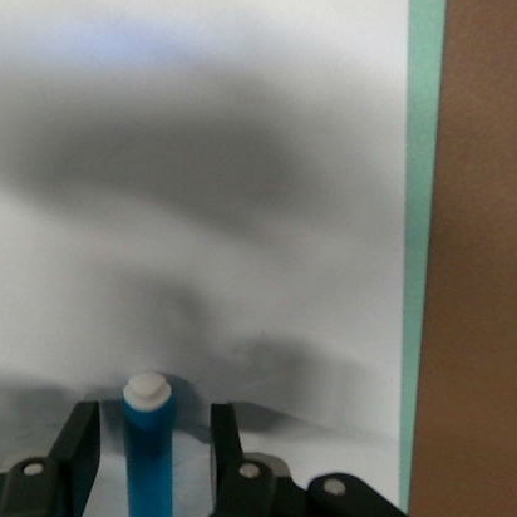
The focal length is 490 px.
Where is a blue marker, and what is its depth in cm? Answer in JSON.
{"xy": [148, 469], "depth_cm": 15.6}
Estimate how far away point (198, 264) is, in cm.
14.5
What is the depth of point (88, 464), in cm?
14.5
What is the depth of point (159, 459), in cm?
15.6
